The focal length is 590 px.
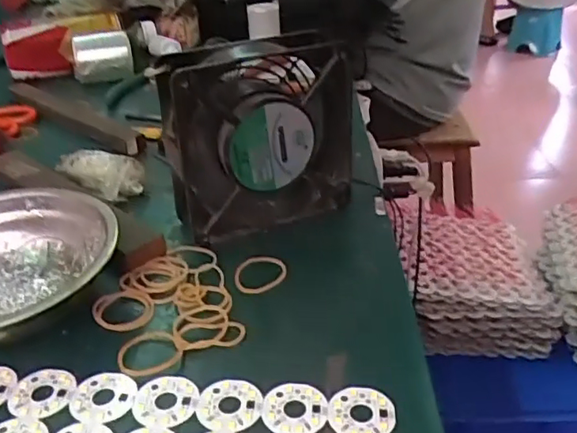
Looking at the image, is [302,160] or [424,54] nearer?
[302,160]

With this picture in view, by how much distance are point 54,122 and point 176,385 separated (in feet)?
1.305

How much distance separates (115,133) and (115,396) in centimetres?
29.6

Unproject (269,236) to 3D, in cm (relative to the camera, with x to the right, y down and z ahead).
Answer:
(-1.3, 1.4, 40.3)

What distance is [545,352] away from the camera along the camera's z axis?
958mm

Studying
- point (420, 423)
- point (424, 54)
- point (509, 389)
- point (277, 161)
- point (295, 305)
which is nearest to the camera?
point (420, 423)

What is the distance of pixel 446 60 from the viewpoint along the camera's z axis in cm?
116.2

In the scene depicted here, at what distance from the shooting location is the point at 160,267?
376 mm

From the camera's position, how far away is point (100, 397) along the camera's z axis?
11.28 inches

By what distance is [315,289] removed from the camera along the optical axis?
358 mm

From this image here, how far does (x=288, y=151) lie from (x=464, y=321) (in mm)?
627

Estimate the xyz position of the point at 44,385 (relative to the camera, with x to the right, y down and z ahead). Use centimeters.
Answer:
(-12.1, 8.3, 29.4)

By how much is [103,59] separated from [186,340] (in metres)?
0.469

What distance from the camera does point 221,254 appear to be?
1.269ft

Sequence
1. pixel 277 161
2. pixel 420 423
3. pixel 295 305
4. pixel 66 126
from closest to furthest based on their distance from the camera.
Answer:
pixel 420 423
pixel 295 305
pixel 277 161
pixel 66 126

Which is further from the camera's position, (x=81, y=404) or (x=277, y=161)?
(x=277, y=161)

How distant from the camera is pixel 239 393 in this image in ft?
0.939

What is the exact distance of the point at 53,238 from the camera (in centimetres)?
38.1

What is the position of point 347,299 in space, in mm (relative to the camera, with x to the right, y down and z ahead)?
(34, 49, 348)

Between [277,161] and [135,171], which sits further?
[135,171]

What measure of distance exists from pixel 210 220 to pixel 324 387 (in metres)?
0.149

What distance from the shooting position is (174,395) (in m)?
0.286

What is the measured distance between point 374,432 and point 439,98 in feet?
3.392
